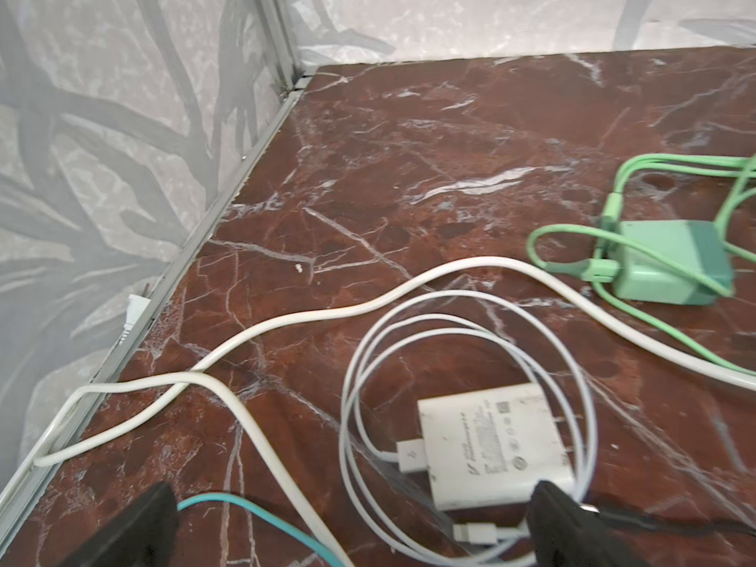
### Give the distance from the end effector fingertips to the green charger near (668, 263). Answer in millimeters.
Estimated at 209mm.

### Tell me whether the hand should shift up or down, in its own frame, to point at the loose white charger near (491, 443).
Move down.

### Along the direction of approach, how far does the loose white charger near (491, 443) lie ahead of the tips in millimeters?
56mm from the fingertips.

